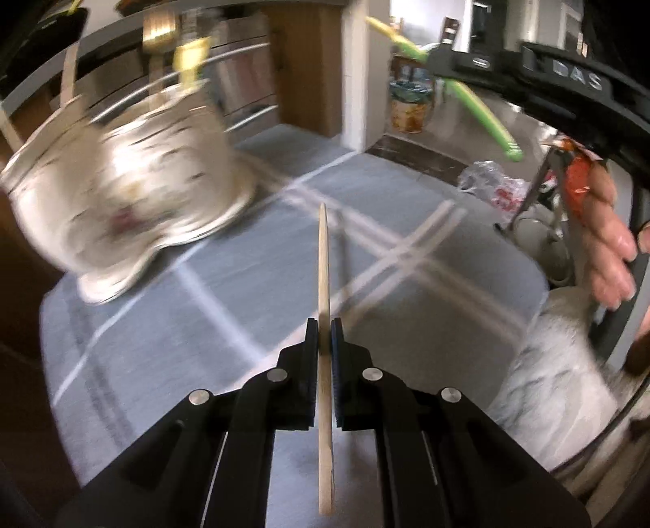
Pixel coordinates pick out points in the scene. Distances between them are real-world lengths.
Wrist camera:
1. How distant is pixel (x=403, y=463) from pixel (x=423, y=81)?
314.8 cm
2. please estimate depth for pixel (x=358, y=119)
101.2 cm
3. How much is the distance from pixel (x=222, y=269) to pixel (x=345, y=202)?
11.6 cm
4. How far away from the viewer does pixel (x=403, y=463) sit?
3.9 cm
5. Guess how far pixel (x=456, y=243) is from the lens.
18.1 cm
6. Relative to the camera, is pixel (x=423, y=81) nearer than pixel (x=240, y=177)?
Nope
